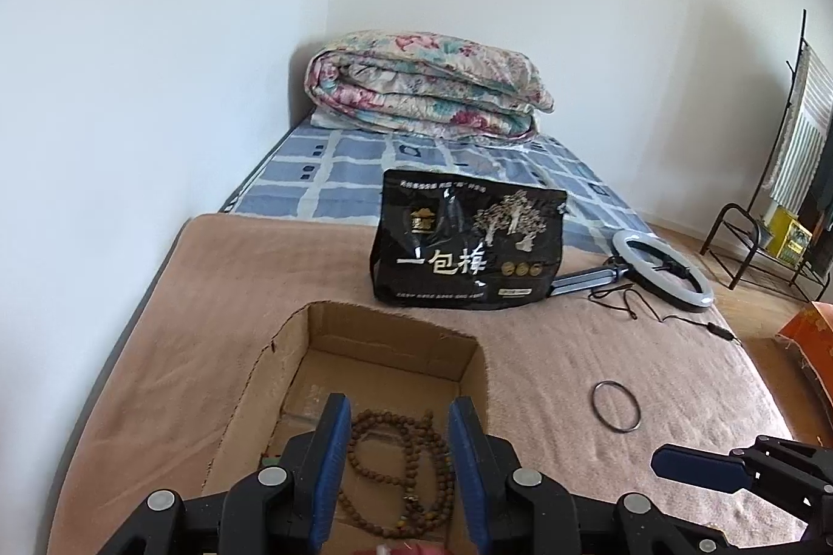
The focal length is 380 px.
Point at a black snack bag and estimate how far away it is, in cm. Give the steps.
Location: (458, 241)
Edges: (461, 308), (474, 178)
Size in the image = sqrt((474 - 461)**2 + (308 - 178)**2) = 131 px
Physical size ~ 15.6 cm
Distance from the camera = focal length * physical size / size in the image = 380 * 15.6 / 131 = 45.3 cm
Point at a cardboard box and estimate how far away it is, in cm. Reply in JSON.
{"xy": [401, 364], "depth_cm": 35.9}
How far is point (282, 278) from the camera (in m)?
0.446
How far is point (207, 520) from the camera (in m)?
0.066
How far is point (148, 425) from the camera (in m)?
0.270
